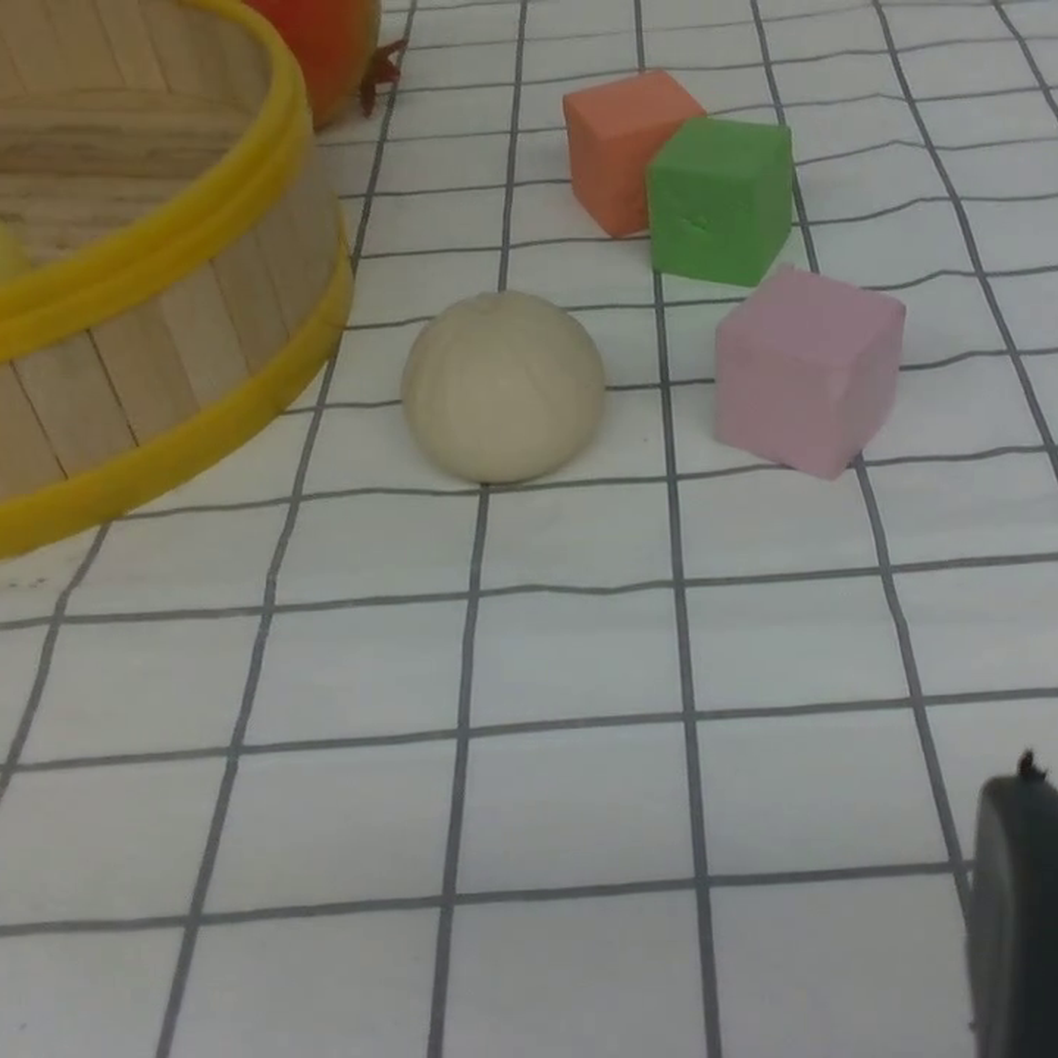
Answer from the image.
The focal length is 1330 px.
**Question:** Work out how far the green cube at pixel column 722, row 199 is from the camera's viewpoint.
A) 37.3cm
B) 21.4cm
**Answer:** A)

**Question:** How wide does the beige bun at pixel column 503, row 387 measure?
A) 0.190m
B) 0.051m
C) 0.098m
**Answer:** B)

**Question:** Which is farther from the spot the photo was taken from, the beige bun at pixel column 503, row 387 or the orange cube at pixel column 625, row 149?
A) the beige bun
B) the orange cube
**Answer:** B)

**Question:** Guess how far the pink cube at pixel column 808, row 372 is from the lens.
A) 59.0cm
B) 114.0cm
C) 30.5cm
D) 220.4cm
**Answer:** C)

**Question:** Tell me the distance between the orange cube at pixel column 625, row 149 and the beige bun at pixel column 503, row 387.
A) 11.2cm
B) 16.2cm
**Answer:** A)

